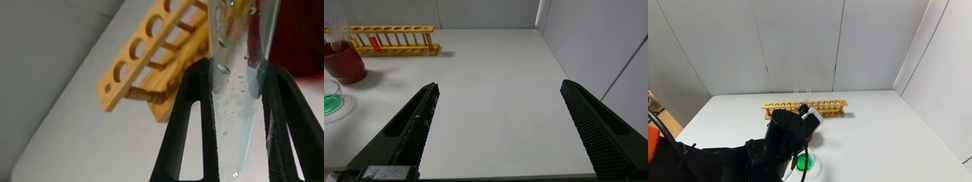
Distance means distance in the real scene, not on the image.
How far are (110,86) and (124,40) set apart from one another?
17.0cm

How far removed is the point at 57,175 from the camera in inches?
23.33

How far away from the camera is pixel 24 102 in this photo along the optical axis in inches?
25.03

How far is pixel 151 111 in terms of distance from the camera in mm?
426

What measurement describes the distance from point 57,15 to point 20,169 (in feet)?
1.08

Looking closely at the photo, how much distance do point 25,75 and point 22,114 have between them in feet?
0.30

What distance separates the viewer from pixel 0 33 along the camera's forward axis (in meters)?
0.53

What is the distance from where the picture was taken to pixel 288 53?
25.0 centimetres

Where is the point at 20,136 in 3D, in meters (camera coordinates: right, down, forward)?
(-0.259, 0.084, 0.691)

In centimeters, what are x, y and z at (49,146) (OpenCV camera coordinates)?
(-19.0, 9.5, 63.6)

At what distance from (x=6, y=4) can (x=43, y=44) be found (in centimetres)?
8.5

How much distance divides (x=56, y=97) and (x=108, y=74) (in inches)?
12.30

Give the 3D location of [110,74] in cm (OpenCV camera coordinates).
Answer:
(-5.0, -1.7, 36.7)

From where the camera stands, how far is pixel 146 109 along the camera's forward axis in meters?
0.46

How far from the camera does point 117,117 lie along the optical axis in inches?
19.70

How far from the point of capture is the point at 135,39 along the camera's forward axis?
347 millimetres

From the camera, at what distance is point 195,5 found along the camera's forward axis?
38.1 centimetres

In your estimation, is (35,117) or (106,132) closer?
(106,132)

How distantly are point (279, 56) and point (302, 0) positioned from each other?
42 mm
